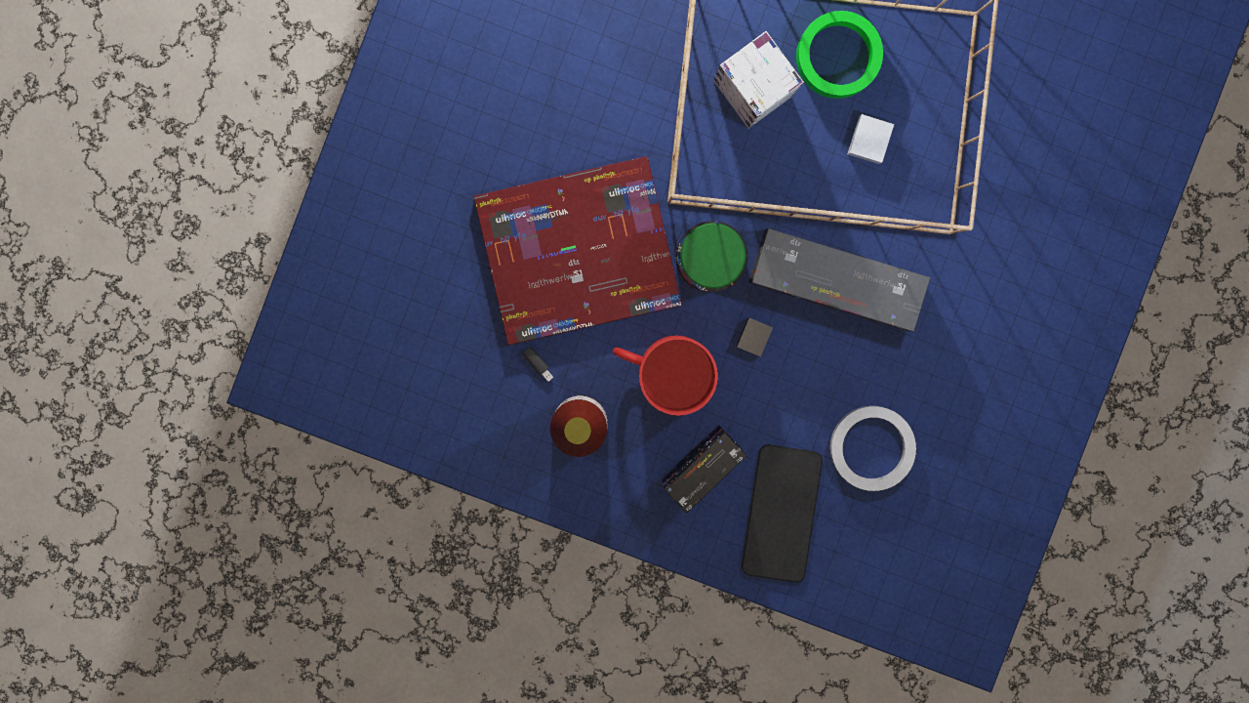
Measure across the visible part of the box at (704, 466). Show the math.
Real span ≈ 9.5 cm
Opposite edges: (672, 497), (732, 440)
Apparent span = sqrt((732 - 672)^2 + (497 - 440)^2) = 83 px
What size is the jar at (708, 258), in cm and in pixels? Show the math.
Real span ≈ 8.3 cm
Opposite edges: (686, 281), (737, 231)
Apparent span = sqrt((737 - 686)^2 + (281 - 231)^2) = 71 px
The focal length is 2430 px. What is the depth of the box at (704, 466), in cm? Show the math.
Distance from the camera = focal length * real span / apparent span = 2430 * 9.5 / 83 = 278.1 cm
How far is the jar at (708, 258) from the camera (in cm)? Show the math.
Distance from the camera = focal length * real span / apparent span = 2430 * 8.3 / 71 = 284.1 cm
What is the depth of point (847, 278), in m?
2.87
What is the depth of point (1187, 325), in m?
3.56
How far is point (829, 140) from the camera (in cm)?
294.4
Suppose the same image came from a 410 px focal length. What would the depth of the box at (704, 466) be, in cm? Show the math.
Distance from the camera = focal length * real span / apparent span = 410 * 9.5 / 83 = 46.9 cm
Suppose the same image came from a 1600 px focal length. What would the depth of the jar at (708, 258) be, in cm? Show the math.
Distance from the camera = focal length * real span / apparent span = 1600 * 8.3 / 71 = 187.0 cm
